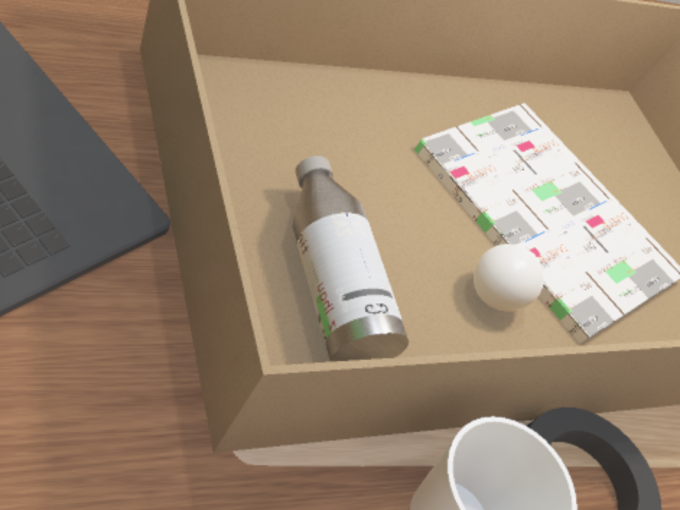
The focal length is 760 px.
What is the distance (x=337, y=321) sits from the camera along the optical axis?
0.55 metres

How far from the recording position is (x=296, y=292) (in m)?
0.61

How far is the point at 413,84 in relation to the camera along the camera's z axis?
0.82 metres

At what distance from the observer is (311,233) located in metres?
0.59

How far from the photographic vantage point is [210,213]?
50.6 cm

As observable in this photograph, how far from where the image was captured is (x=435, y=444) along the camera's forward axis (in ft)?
1.89

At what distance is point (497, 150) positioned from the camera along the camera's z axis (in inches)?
30.80

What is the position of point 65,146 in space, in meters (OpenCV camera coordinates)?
(-0.221, -0.087, 0.594)

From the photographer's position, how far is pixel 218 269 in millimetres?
489

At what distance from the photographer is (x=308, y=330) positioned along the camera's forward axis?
1.933 feet

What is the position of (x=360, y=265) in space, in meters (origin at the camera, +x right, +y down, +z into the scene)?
(0.014, 0.008, 0.567)

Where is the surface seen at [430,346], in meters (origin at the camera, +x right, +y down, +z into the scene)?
(0.072, 0.074, 0.626)
